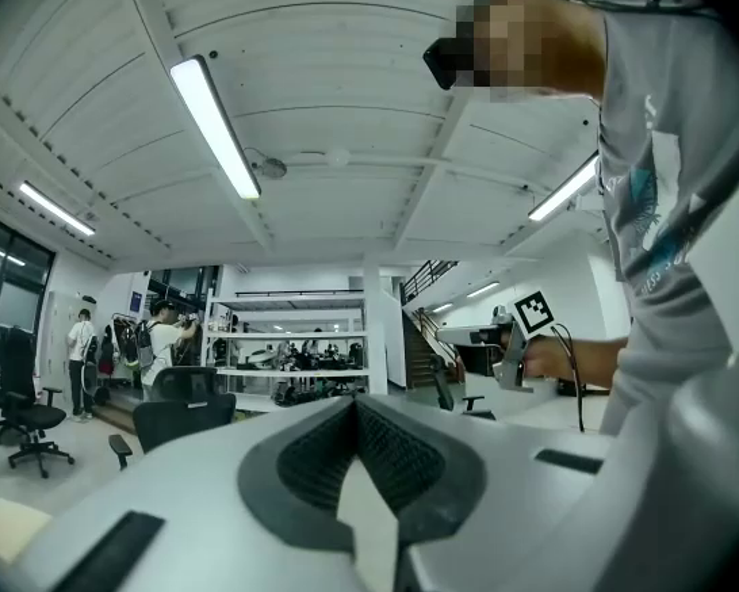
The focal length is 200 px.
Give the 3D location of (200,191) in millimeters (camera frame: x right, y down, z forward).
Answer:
(-1922, -1214, 1749)

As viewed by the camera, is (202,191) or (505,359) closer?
(505,359)

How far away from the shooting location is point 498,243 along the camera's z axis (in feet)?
11.56

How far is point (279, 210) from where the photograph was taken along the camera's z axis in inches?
93.28

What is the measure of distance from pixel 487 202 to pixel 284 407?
3.61m

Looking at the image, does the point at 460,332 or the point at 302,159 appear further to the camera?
the point at 302,159

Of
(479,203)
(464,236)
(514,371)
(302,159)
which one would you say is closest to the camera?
(514,371)

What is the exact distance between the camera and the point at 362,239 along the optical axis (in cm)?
325.8

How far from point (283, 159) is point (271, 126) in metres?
0.37

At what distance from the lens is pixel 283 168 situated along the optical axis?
1.34 m

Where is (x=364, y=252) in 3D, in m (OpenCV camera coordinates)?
(-0.072, -0.693, 3.204)

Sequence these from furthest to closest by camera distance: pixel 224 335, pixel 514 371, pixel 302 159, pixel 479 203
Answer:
pixel 479 203 → pixel 224 335 → pixel 302 159 → pixel 514 371

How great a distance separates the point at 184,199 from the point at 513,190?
4093 millimetres

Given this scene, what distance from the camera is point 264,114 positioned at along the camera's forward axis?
1.16 m

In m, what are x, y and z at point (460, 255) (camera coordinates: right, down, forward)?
(1.615, -0.711, 3.427)

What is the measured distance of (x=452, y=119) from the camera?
4.192ft

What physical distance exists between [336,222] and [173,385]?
265.0 centimetres

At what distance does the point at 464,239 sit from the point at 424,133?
224.6cm

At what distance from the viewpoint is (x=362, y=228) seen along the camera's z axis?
117.16 inches

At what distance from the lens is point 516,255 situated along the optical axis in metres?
3.52

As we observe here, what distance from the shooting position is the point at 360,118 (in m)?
1.35

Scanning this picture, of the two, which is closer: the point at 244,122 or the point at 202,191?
the point at 244,122

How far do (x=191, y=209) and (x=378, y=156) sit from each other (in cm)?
240.8
